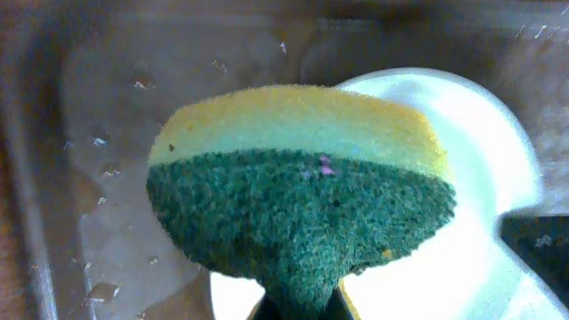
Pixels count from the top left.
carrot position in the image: Can't see any carrot.
the surface at (549, 7)–the surface at (154, 10) distance: 9 in.
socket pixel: Socket not visible.
pixel of the plate: (462, 262)
the surface at (125, 293) distance to camera: 7 in.
sponge pixel: (300, 202)
